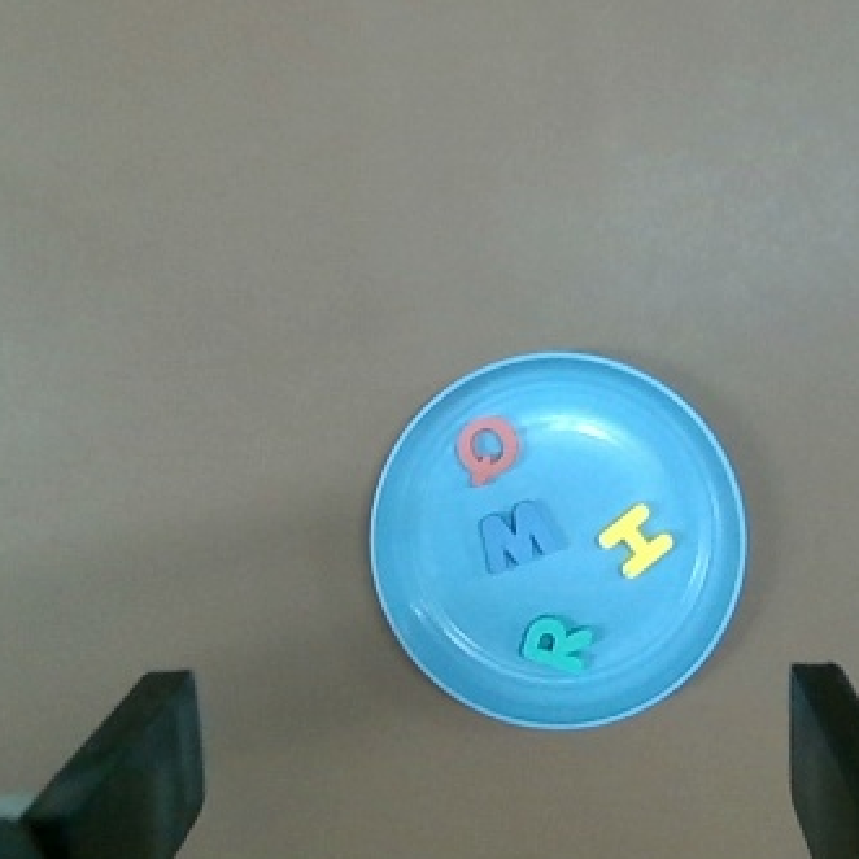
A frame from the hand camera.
**how wide the blue plate is (cm)? Number only.**
19.7

**Work out how far the blue plate is from the camera's viewpoint. Report lengths in cm. Number only.**
54.4

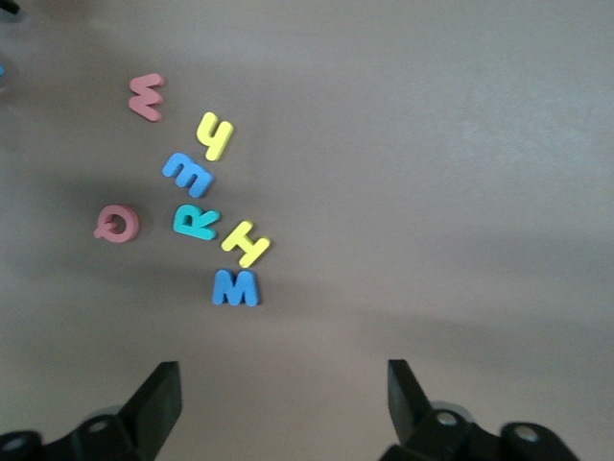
**how wide the blue letter seen at (231, 292) is (cm)? Number only.**
2.5

**Work out how far the blue letter seen at (231, 292) is from the camera's viewpoint. Report lengths in cm. Number only.**
31.5

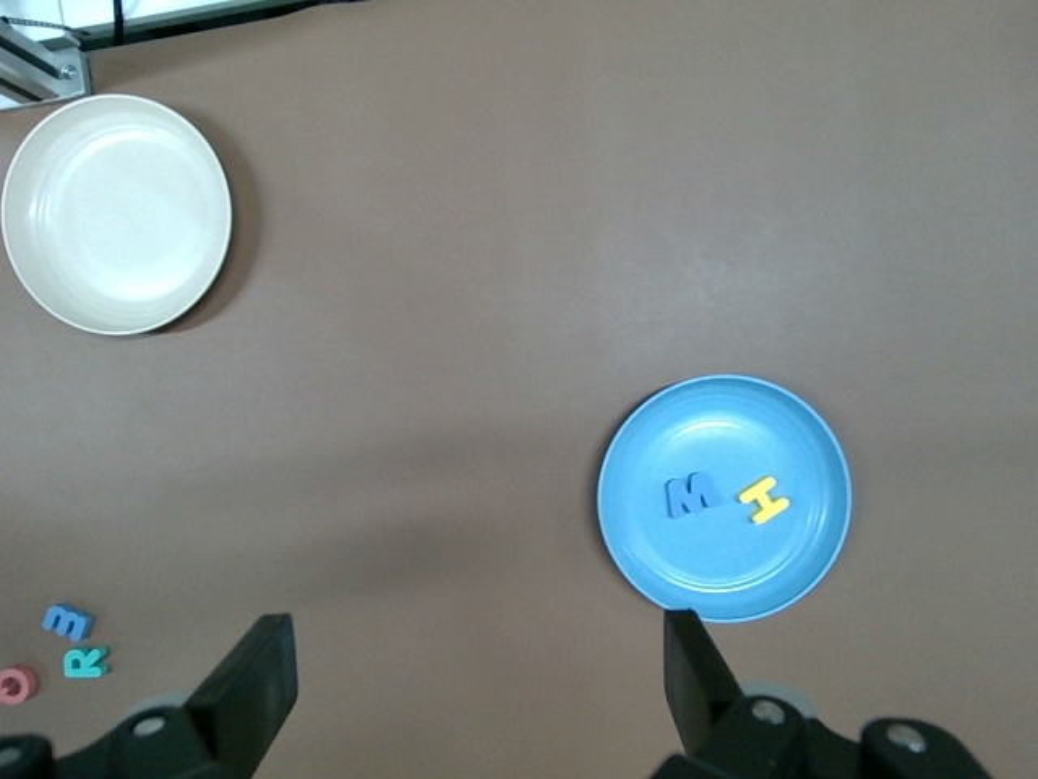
**Work out how far the blue plate seen at (725, 477) is from the camera's viewpoint. Report lengths in cm. Number only.**
51.1

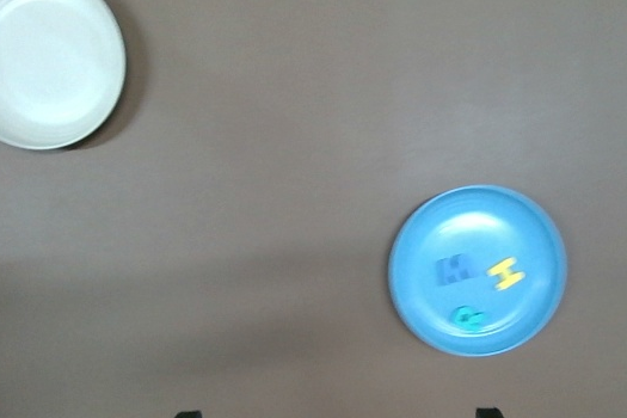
**Work out how far the blue plate is from the camera's viewpoint. Report lengths in cm. Number only.**
54.3

